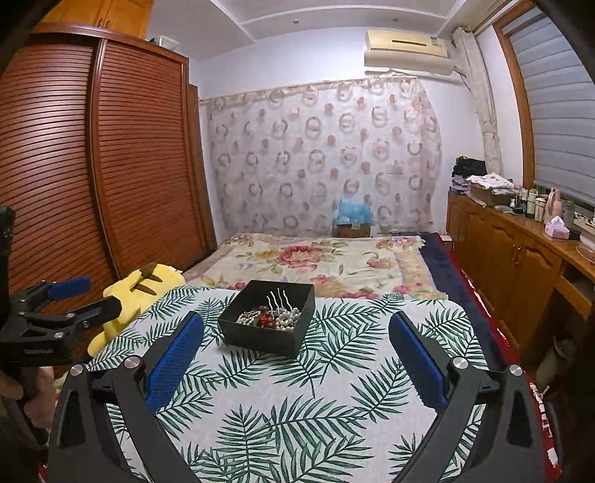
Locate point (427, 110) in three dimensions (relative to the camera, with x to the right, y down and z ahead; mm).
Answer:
(1228, -1316, 1595)

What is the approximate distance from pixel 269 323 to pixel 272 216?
6.710 feet

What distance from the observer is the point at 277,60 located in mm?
1716

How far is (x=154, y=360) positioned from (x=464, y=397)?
114 millimetres

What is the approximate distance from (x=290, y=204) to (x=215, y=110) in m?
1.336

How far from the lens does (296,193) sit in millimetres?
2202

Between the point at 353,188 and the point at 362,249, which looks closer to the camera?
the point at 362,249

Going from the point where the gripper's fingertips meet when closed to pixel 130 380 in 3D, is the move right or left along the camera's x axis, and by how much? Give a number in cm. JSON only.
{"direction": "left", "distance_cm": 6.0}

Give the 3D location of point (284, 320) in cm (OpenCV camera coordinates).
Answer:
(-2.0, 11.7, 37.1)

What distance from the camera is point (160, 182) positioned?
41.64 inches

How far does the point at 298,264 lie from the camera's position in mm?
1256

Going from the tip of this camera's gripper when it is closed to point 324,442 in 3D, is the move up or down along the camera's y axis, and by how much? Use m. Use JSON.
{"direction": "down", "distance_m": 0.178}

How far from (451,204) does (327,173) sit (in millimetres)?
1265

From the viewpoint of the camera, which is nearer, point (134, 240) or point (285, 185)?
point (134, 240)

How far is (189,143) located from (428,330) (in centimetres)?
153.9

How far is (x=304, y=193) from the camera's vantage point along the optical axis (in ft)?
7.178

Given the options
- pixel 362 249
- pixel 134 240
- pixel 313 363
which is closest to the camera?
pixel 313 363

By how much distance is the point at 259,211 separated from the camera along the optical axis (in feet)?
7.684

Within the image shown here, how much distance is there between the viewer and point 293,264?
4.137 feet

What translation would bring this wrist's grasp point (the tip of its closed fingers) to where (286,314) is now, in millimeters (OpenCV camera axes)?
(-17, 69, 243)

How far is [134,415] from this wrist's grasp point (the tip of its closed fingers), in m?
0.101

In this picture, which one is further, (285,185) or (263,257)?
(285,185)

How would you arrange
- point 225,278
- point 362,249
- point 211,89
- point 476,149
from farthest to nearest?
point 211,89, point 476,149, point 362,249, point 225,278

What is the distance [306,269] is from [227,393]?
94.6 cm

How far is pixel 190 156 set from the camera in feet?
4.201

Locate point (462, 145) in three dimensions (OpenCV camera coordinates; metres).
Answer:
(1.624, -1.032, 1.626)

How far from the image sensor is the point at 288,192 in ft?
7.256
